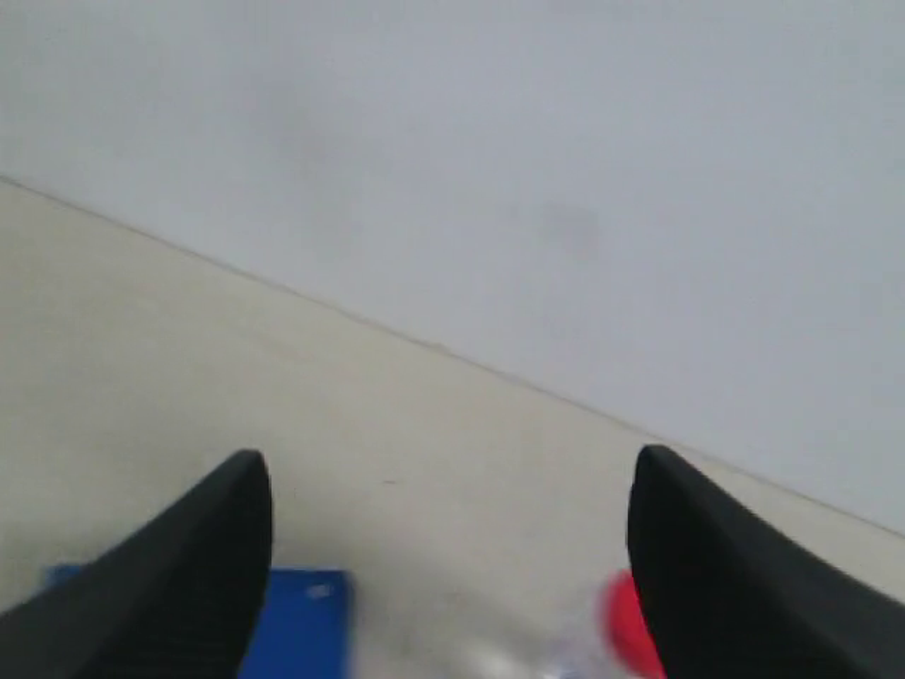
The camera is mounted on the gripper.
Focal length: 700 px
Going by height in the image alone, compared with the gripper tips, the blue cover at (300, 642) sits lower.
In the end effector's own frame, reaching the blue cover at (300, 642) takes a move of 8.8 centimeters to the left, 26.5 centimeters down and 22.8 centimeters forward.
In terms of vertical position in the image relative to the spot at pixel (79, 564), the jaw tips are further up.
